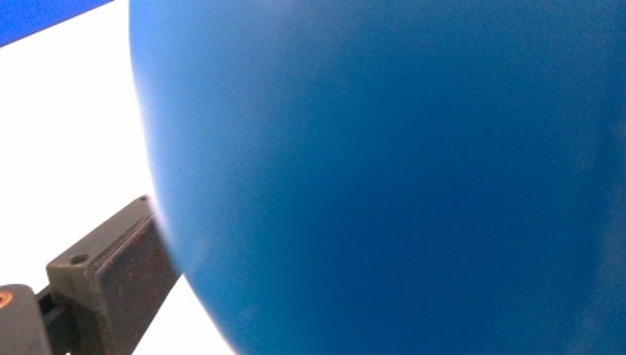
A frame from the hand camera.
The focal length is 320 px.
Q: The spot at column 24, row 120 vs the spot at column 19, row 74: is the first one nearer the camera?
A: yep
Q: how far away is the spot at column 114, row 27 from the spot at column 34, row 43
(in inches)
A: 2.8
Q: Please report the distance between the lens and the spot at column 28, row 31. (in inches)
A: 12.5
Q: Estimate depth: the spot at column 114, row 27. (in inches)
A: 13.1
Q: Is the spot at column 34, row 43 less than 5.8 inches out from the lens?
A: nope
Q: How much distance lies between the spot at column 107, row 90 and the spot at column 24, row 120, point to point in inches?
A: 2.4
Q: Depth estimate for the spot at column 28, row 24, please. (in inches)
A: 12.5
